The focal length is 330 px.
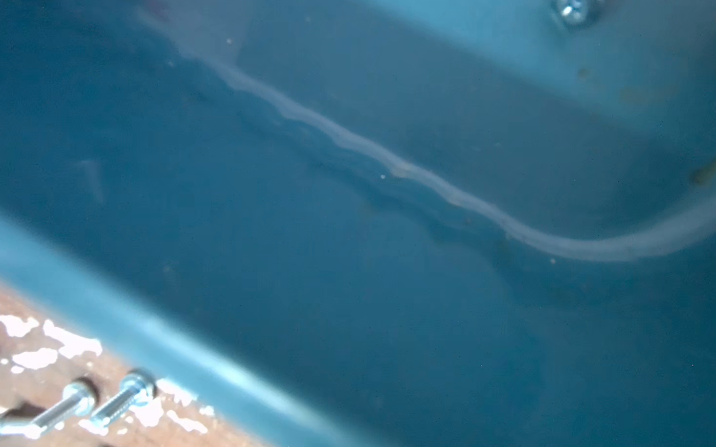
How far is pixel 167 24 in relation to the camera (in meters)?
0.091

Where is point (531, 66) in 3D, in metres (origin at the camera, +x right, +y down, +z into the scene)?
(0.041, -0.034, 0.073)

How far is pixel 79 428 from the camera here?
13.0cm

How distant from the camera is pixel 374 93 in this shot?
0.082 meters

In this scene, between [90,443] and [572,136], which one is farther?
[90,443]

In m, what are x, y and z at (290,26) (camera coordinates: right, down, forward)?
(-0.017, -0.047, 0.084)

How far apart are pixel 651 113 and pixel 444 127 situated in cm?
4.7

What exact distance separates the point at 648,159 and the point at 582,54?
0.027 meters

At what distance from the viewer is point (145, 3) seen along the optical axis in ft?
0.298

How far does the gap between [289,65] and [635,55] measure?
82 millimetres

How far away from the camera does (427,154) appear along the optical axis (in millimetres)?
82

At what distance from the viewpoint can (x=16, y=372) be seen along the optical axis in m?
0.132

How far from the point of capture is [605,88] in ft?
0.231

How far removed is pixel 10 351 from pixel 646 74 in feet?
0.698

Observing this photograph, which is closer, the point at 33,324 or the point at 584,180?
the point at 584,180

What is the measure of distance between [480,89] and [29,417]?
0.617 feet

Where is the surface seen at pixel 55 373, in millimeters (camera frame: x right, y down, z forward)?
(-107, 50, 128)

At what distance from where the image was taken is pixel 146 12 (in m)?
0.091

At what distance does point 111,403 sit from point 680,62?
0.614 ft

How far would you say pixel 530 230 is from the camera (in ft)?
0.257

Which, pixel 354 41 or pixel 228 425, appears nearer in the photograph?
pixel 354 41
